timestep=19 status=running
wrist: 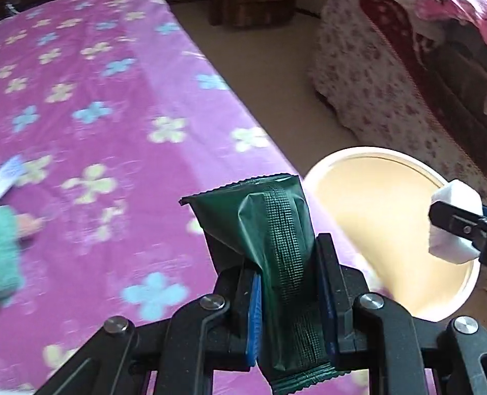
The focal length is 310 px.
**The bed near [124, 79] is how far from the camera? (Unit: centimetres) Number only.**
34.3

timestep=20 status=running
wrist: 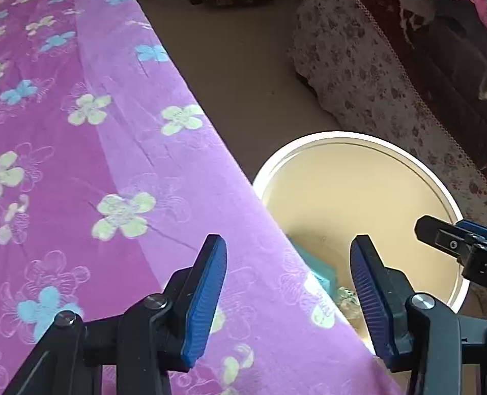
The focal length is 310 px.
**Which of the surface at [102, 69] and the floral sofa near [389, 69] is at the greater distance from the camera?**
floral sofa near [389, 69]

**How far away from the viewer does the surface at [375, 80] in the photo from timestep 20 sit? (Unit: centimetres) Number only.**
64.0

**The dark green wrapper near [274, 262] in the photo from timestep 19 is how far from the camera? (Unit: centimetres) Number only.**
9.9

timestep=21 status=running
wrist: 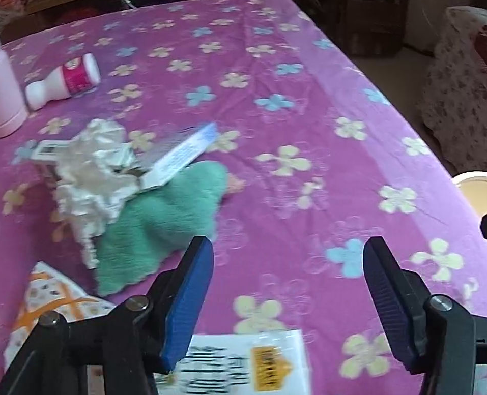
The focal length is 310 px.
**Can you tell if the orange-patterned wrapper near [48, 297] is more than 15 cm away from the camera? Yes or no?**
Yes

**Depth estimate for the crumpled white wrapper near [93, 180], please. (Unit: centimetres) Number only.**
19.8

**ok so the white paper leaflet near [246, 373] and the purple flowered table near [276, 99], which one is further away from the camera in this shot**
purple flowered table

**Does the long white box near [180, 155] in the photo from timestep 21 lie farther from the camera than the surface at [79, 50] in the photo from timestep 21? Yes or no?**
No

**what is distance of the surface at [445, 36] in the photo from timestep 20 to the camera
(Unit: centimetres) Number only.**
40.4

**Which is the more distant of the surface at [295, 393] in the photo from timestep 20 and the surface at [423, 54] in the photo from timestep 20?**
surface at [423, 54] in the photo from timestep 20

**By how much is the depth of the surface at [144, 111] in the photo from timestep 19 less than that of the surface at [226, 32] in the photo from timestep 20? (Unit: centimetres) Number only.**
79.0

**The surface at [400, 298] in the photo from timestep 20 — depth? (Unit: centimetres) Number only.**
7.7

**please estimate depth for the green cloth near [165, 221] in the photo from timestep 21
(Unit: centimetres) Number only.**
21.0

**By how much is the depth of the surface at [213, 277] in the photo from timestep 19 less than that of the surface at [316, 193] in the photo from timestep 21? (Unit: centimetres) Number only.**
5.6

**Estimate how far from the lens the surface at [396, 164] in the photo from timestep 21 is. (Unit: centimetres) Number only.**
29.8

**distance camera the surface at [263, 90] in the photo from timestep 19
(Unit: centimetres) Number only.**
104.9

